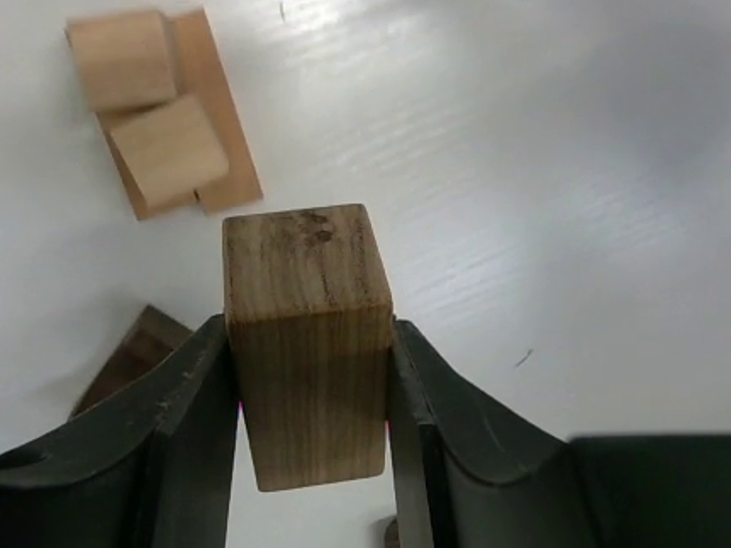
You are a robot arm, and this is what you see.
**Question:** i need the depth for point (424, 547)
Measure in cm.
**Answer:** Its depth is about 7.7 cm.

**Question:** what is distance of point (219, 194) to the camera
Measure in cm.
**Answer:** Depth: 25.7 cm.

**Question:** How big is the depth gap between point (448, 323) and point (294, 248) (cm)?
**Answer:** 17.8 cm, approximately.

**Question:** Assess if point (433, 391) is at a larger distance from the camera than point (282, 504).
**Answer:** No.

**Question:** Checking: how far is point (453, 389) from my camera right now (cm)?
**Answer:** 9.9 cm.

